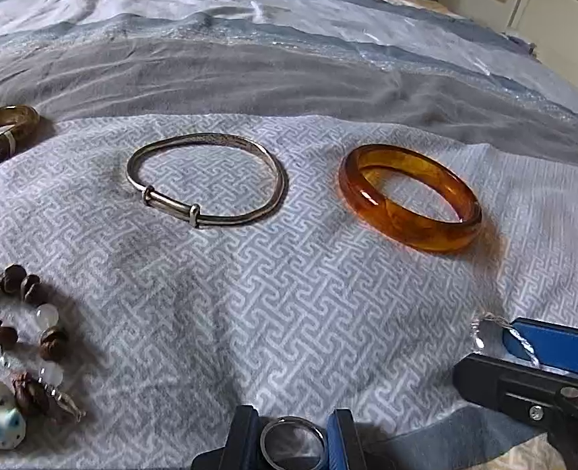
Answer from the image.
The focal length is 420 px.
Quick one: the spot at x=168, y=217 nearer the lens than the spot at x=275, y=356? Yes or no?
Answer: No
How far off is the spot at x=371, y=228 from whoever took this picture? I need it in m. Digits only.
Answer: 0.171
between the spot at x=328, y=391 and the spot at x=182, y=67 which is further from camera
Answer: spot at x=182, y=67
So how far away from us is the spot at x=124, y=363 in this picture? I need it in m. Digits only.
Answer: 0.104
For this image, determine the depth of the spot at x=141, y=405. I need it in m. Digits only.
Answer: 0.095
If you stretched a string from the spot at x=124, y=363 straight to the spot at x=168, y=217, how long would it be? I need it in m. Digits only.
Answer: 0.063
